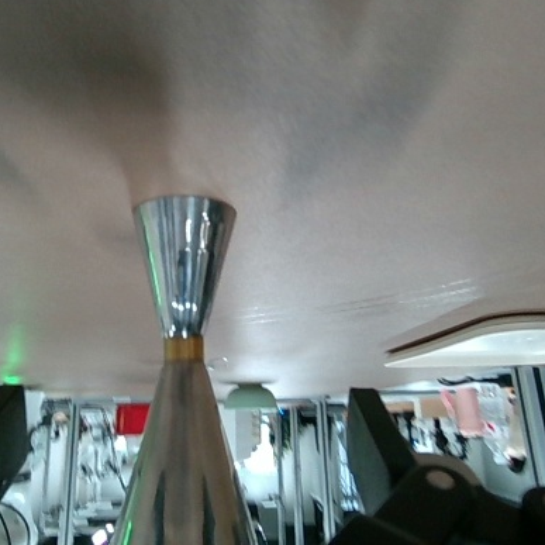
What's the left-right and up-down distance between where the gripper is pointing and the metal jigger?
Shift 0.0 centimeters left and 1.9 centimeters down.
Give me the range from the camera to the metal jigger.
Approximately 15.6 centimeters.
